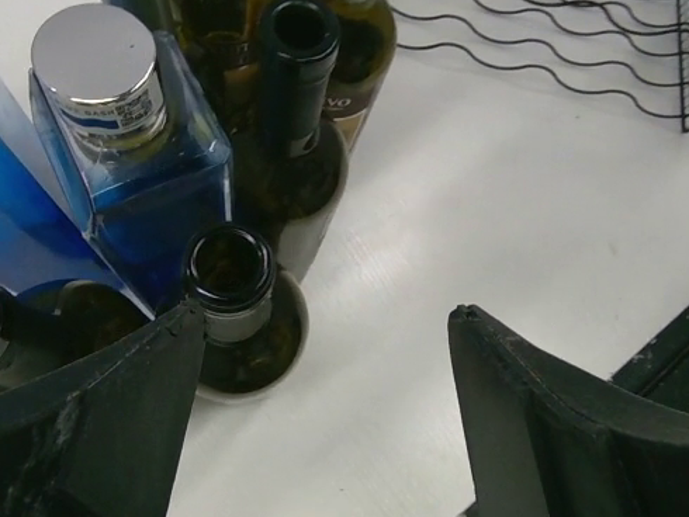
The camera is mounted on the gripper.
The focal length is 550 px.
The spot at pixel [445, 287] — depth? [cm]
Depth: 49.0 centimetres.
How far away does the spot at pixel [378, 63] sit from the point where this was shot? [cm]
It's roughly 32.2 centimetres from the lens.
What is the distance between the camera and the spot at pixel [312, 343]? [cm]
45.6 centimetres from the camera.
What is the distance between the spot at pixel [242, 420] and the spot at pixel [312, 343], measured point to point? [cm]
Looks like 8.1 centimetres.
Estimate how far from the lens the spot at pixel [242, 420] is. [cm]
43.1 centimetres from the camera.
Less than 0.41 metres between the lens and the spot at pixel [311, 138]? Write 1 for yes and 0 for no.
1
